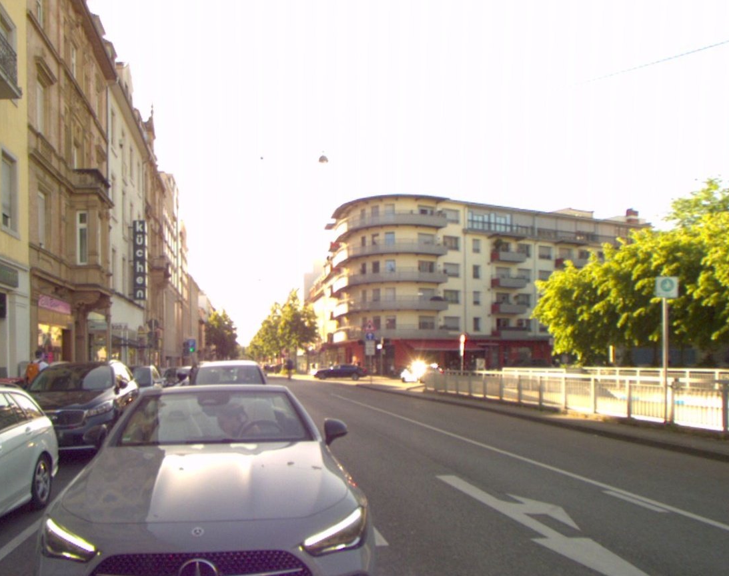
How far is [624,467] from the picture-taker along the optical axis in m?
10.4

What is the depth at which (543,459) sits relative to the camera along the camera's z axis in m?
10.8

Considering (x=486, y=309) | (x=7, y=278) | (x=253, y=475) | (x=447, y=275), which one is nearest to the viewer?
(x=253, y=475)

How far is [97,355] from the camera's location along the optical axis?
25.3m

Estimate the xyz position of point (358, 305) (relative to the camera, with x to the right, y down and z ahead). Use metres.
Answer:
(-1.14, 1.87, 63.23)

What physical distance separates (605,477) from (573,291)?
27627 millimetres

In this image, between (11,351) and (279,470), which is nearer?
(279,470)

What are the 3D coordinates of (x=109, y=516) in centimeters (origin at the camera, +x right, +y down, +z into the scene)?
(-137, 121, 295)

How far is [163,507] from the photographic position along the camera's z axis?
304cm

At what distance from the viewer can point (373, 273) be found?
6260 cm

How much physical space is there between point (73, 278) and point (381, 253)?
1710 inches

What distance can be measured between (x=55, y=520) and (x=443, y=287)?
63.9 meters

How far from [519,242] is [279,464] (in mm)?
71554

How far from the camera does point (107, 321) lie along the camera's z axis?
27665mm

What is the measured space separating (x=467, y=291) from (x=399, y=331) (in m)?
10.3

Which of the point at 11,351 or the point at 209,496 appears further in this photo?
the point at 11,351

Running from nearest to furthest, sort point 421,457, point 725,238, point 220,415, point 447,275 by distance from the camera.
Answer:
1. point 220,415
2. point 421,457
3. point 725,238
4. point 447,275

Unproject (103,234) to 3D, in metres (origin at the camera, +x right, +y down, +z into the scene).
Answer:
(-11.01, -2.32, 24.32)

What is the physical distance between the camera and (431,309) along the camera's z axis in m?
64.9

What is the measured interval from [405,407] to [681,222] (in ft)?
107

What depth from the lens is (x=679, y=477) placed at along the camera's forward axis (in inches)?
380

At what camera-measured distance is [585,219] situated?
7946 centimetres

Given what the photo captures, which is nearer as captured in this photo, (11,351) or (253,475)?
(253,475)
